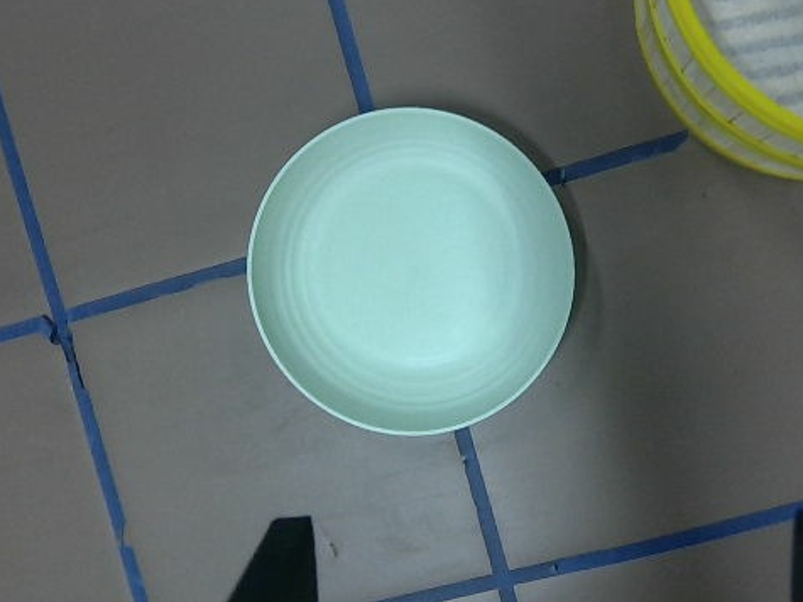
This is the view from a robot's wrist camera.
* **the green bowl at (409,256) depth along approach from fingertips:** 0.338 metres
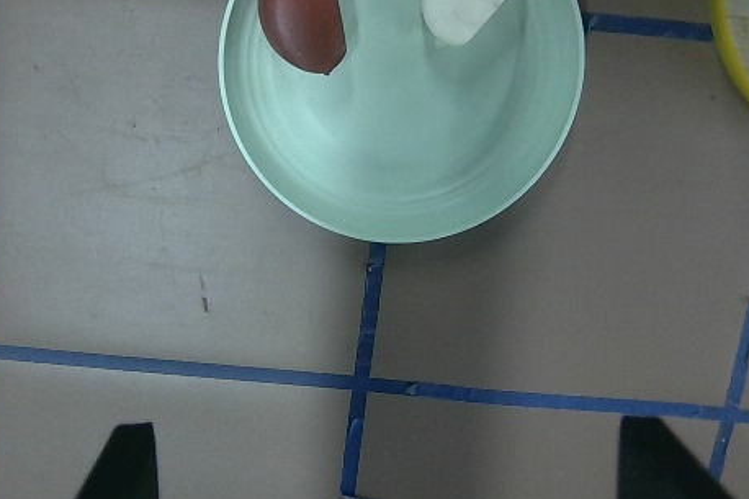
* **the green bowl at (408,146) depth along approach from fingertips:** 0.292 metres
